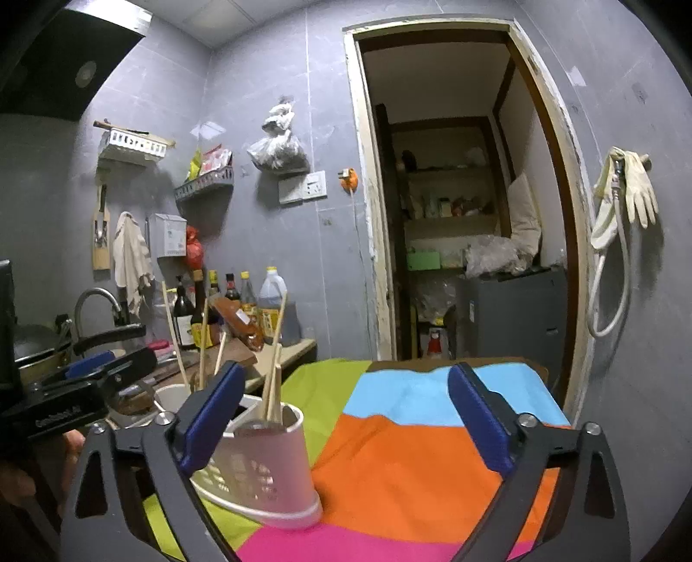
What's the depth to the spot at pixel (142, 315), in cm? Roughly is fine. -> roughly 74 centimeters
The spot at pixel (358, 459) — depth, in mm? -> roughly 285 millimeters
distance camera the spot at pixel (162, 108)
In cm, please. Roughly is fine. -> roughly 74 centimeters
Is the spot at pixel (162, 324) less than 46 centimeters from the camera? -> no
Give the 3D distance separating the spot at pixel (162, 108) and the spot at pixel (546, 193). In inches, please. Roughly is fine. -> roughly 74 inches
